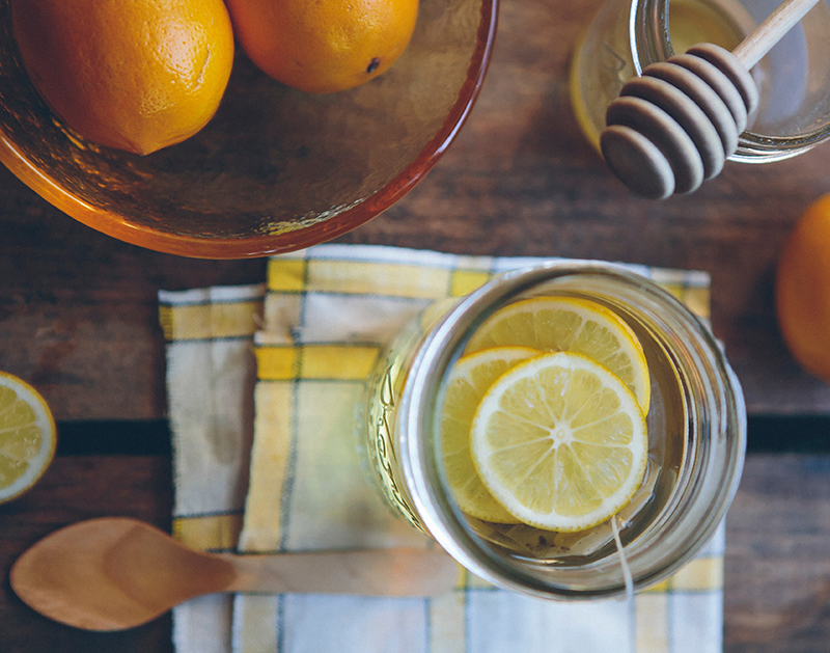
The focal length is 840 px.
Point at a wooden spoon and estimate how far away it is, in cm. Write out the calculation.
Location: (178, 573)
Opposite edges: (10, 576), (455, 570)
Span in the image = √((455 - 10)² + (576 - 570)²) = 445 px
Real span ≈ 16.1 cm
Depth = focal length · real span / span in the image = 840 · 16.1 / 445 = 30.4 cm
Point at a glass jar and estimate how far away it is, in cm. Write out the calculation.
Location: (671, 420)
Opposite edges: (363, 427), (743, 452)
Span in the image = √((743 - 363)² + (452 - 427)²) = 381 px
Real span ≈ 10.5 cm
Depth = focal length · real span / span in the image = 840 · 10.5 / 381 = 23.1 cm
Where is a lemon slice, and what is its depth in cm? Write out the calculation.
Location: (570, 336)
Opposite edges: (491, 316), (644, 357)
Span in the image = √((644 - 491)² + (357 - 316)²) = 158 px
Real span ≈ 4.8 cm
Depth = focal length · real span / span in the image = 840 · 4.8 / 158 = 25.5 cm
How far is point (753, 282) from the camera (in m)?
0.340
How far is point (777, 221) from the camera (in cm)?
33.9
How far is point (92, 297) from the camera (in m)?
0.314
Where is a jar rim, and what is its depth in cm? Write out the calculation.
Location: (435, 480)
Opposite edges: (407, 380), (715, 526)
Span in the image = √((715 - 407)² + (526 - 380)²) = 341 px
Real span ≈ 8.9 cm
Depth = focal length · real span / span in the image = 840 · 8.9 / 341 = 21.9 cm
